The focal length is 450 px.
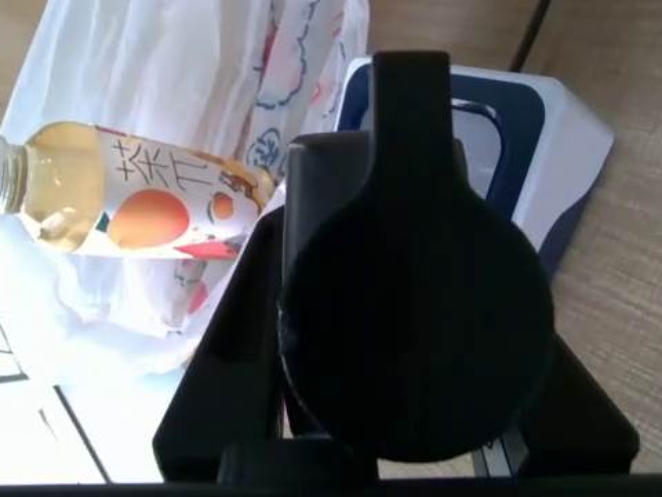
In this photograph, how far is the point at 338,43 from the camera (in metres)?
0.281

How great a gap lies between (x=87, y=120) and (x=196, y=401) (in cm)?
29.0

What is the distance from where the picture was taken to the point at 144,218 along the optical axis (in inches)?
9.27

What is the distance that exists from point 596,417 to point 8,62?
706mm

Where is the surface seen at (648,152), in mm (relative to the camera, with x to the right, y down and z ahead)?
(123, -37, 175)

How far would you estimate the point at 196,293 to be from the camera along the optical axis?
349 mm

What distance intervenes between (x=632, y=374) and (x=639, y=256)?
4.5 centimetres

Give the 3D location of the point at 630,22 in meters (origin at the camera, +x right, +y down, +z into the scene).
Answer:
(0.121, -0.091, 0.183)

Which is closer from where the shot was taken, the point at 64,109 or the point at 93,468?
the point at 64,109

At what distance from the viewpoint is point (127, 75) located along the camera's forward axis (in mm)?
304

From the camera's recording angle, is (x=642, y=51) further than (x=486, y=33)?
No

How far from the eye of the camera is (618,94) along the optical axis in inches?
7.19

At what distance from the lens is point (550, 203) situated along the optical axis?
0.501 ft

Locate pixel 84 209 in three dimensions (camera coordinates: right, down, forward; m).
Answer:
(-0.121, -0.019, 0.215)

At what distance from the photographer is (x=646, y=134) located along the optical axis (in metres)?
0.176

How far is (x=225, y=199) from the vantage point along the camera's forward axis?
0.271 meters

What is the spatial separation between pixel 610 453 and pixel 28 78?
1.121ft

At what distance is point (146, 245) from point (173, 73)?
0.489ft

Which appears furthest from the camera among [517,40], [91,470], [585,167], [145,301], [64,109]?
[91,470]

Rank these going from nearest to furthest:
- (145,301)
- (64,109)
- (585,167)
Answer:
(585,167)
(64,109)
(145,301)

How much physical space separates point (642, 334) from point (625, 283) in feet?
0.065

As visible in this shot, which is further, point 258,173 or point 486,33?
point 258,173

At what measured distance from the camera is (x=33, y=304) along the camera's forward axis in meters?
0.297
